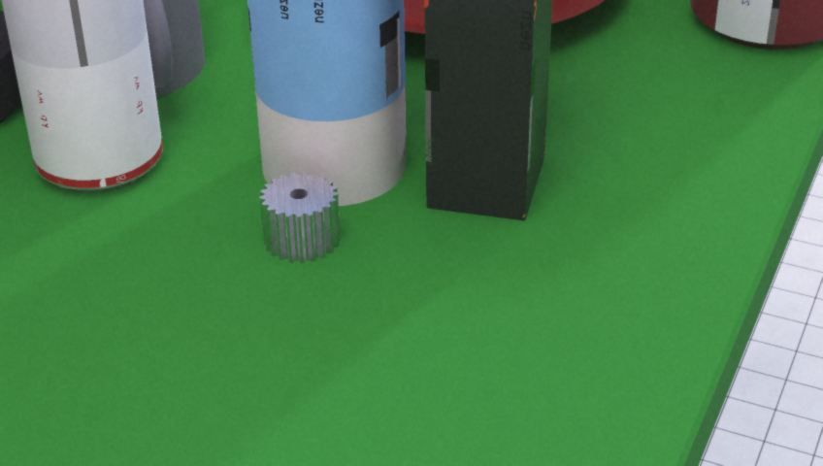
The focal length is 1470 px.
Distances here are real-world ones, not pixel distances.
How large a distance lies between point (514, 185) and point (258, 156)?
116 millimetres

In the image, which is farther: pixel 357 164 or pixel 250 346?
pixel 357 164

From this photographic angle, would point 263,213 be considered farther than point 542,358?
Yes

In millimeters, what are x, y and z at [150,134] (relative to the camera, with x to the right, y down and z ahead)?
(-106, -40, 596)

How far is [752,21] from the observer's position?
67.2 cm

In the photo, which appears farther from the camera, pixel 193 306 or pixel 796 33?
pixel 796 33

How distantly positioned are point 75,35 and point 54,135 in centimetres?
4.8

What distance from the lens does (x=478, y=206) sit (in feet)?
1.89

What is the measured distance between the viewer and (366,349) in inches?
20.34

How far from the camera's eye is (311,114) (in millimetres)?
562

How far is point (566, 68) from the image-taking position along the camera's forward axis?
2.206 ft

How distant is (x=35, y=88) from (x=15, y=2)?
0.04 metres

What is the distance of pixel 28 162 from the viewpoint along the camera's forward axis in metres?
0.61

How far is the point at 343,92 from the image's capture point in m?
0.56

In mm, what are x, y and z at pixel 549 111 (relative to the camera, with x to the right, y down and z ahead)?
(61, -53, 643)

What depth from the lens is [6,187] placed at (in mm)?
600

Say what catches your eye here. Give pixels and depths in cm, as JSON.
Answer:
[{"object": "gear", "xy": [300, 216], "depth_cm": 54.4}]
